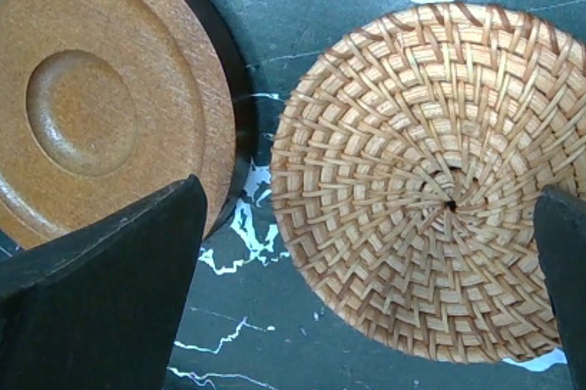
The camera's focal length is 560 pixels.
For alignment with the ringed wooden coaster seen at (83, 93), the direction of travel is left.
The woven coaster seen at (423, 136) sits 2.3 centimeters from the gripper's fingertips.
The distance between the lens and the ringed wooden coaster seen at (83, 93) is 17.5 centimeters.
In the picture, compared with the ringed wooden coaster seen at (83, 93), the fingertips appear lower.
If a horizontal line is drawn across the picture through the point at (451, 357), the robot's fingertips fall above it.
